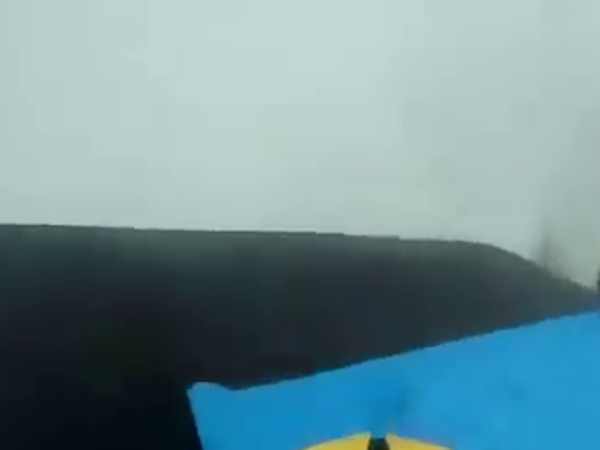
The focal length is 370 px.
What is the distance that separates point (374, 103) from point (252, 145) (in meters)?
0.174

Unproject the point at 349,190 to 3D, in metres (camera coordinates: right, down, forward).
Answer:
(0.067, -0.047, 0.503)

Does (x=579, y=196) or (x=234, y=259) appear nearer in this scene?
(x=234, y=259)

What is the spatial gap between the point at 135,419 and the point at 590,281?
127.1 centimetres

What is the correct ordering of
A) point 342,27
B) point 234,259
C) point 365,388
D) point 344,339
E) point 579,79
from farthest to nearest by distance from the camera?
point 579,79 > point 342,27 > point 234,259 > point 344,339 > point 365,388

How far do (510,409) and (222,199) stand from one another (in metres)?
0.375

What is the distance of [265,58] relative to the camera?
0.402m

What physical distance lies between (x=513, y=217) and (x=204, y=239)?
1.952ft

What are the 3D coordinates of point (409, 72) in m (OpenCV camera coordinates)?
(0.143, -0.220, 0.476)

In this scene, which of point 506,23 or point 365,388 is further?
point 506,23

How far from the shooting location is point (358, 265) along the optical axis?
37.6cm

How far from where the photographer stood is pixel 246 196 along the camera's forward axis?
451mm

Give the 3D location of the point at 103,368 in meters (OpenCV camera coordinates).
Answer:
(-0.105, 0.068, 0.161)

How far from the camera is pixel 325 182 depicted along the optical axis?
48.5 cm

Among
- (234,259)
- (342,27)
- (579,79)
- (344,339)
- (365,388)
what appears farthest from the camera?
(579,79)

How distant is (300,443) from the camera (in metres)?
0.123

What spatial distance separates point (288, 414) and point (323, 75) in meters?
0.398

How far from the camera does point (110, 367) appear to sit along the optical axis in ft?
0.534

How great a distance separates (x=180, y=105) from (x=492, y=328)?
387mm

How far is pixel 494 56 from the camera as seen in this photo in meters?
0.520

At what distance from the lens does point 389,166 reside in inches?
20.30

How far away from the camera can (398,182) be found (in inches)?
20.90

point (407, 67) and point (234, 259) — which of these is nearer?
point (234, 259)
